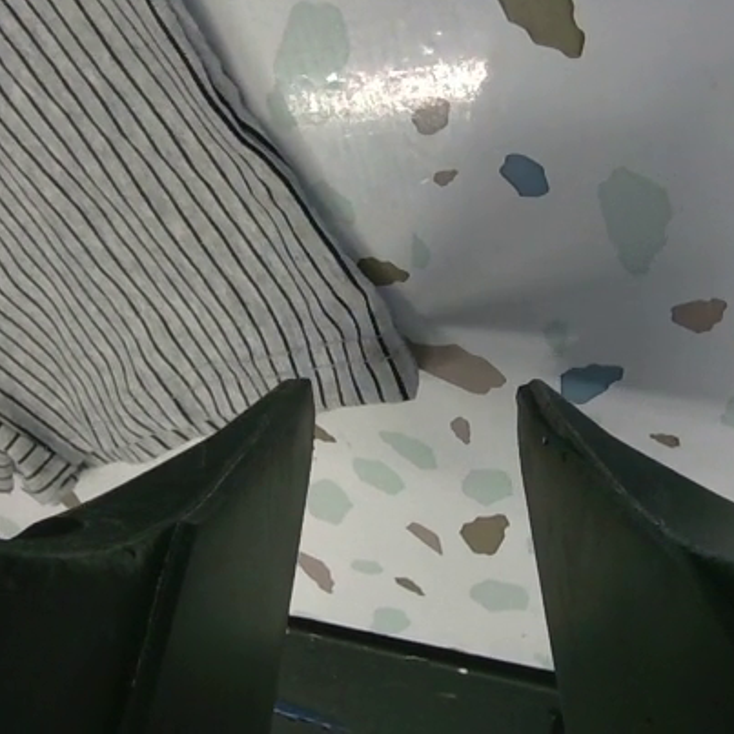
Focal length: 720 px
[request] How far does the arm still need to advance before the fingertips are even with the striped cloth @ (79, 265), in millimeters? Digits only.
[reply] 52
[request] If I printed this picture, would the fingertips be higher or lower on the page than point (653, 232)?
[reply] Lower
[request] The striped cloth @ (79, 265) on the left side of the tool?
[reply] Yes
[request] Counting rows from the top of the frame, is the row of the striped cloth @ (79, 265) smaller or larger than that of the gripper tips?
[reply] Smaller
